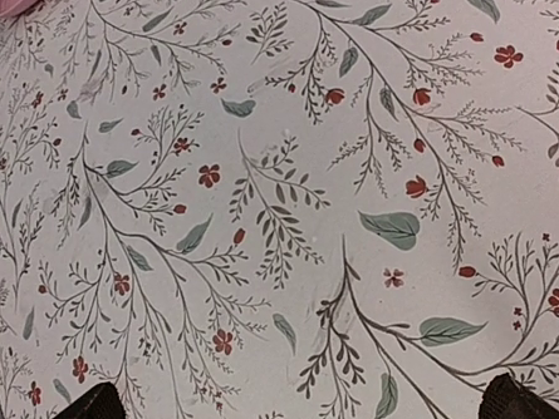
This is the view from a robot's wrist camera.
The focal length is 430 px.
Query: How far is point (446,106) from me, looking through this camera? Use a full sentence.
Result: In camera coordinates, point (446,106) has a depth of 22.5cm.
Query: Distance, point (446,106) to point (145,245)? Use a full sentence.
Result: distance from point (446,106) to point (145,245) is roughly 20.9cm
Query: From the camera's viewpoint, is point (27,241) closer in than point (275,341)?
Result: no
